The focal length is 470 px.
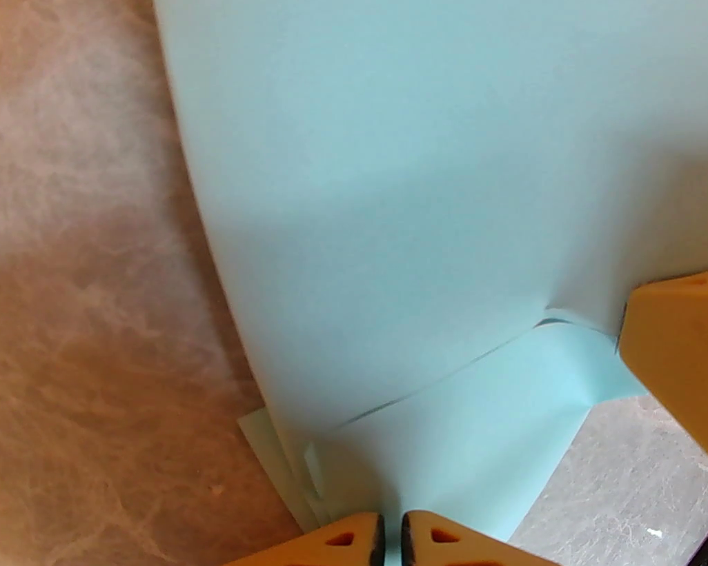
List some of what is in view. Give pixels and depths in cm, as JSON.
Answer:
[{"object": "sheet", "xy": [445, 164], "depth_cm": 7.3}]

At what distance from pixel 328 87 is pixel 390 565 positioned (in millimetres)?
97

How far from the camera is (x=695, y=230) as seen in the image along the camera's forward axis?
6.7 centimetres

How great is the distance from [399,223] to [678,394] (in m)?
0.057

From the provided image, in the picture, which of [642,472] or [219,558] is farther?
[642,472]

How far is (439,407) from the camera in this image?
0.085 meters

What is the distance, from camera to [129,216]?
0.065m

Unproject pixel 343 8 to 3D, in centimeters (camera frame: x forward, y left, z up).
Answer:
(6.3, 0.2, 4.3)

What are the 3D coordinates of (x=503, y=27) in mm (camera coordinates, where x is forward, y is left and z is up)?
(67, -25, 44)

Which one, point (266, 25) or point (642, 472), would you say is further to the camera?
point (642, 472)

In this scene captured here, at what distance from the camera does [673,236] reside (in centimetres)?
7.0

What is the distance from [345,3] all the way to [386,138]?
24 mm

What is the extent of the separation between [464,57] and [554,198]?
3.0 cm

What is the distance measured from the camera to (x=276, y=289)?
7.2cm

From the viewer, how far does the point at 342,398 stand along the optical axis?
0.259 feet

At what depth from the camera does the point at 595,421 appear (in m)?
0.121

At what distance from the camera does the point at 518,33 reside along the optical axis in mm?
68

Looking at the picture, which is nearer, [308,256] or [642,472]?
[308,256]
